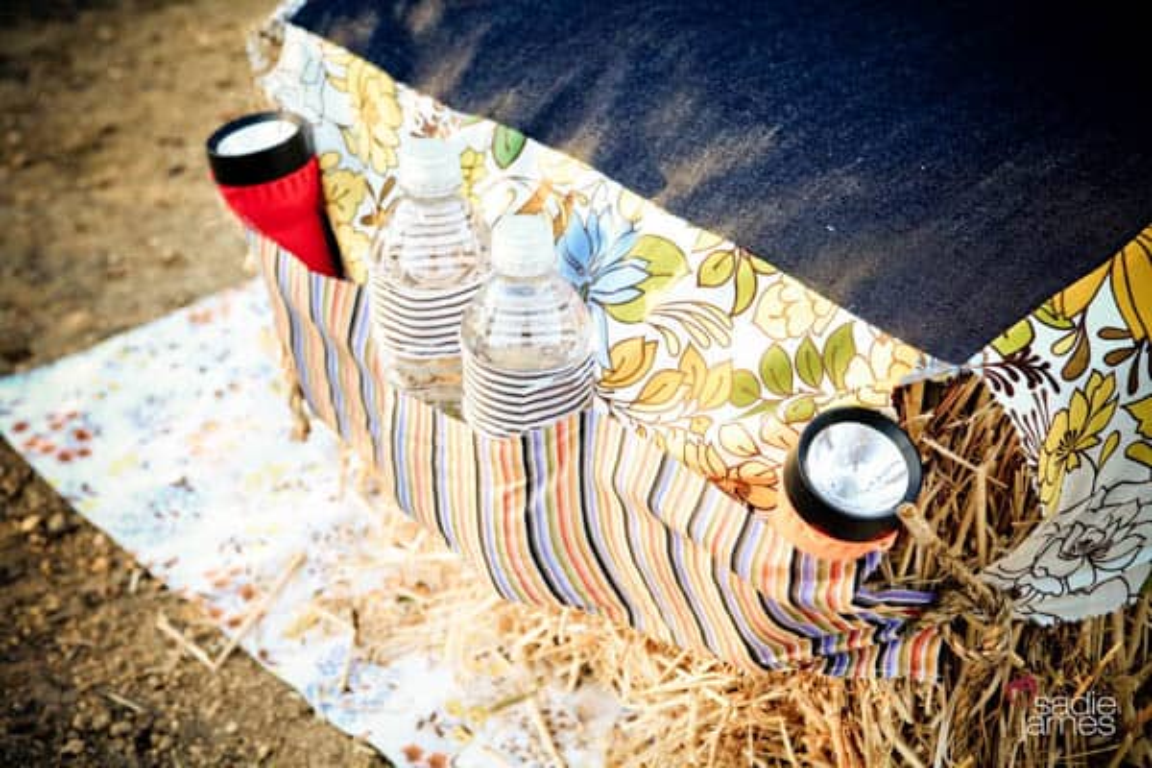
Could you tell me whether the flashlight lens at [857, 469] would fit into a gap 0.9 inches wide? No.
How far is the red flashlight from me, looking through this camera? About 30.3 inches.
Please check if the red flashlight's width goes beyond 5 inches. No.
Give your best guess for how wide the clear water bottle at [427, 275] is. Looks like 2.3 inches.
